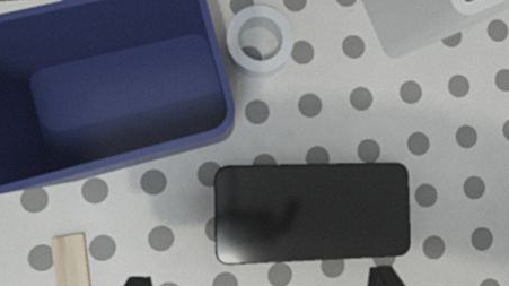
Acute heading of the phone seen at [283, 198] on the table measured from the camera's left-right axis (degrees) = 1°
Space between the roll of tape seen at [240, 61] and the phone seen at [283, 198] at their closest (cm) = 6.6 centimeters
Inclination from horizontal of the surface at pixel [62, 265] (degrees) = 0°
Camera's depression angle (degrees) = 85°
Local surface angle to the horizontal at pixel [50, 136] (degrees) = 1°
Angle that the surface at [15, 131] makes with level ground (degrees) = 90°
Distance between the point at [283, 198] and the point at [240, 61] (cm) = 10.3 centimeters
